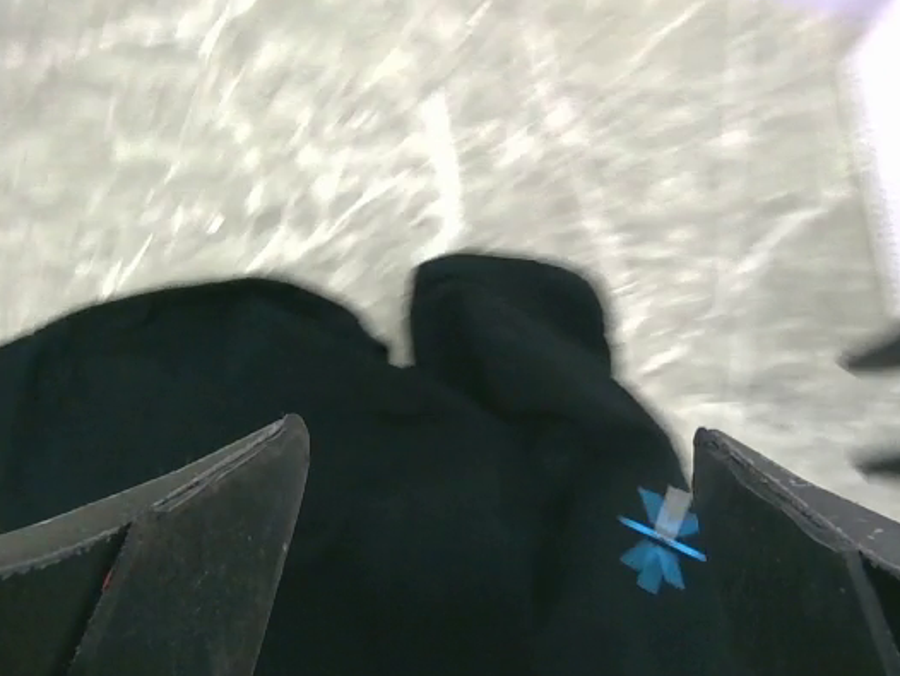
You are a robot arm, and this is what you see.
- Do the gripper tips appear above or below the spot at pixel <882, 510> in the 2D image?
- above
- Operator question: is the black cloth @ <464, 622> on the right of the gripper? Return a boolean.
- false
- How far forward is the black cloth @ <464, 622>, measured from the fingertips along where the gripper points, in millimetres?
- ~31 millimetres
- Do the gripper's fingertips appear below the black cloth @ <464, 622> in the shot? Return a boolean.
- false
